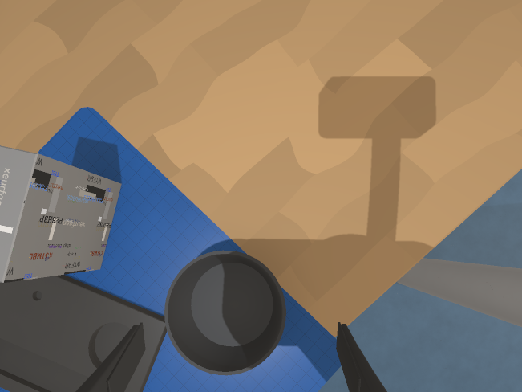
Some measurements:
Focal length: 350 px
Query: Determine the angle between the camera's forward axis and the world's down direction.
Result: 9 deg
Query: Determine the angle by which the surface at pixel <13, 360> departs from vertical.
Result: 90 deg
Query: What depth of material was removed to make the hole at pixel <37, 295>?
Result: 5 mm
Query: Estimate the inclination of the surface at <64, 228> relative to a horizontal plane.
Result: 90 deg
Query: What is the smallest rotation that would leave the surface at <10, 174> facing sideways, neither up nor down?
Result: 90 deg
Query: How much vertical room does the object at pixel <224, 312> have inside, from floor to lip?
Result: 35 mm
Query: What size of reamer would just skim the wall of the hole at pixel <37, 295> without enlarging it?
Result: 9 mm
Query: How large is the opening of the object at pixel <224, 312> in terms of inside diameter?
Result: 90 mm
